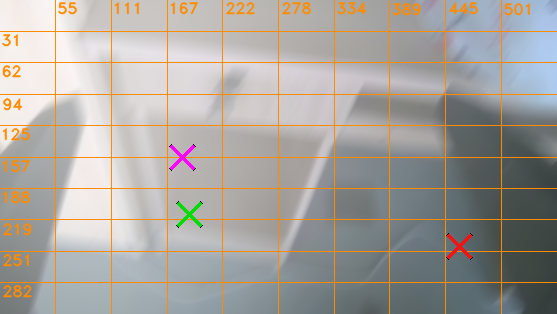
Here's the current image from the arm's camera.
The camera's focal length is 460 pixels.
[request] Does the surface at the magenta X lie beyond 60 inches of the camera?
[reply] no
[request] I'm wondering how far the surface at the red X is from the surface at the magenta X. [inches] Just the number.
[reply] 30.1
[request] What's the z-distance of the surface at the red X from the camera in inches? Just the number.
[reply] 51.0
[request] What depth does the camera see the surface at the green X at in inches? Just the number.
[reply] 41.3
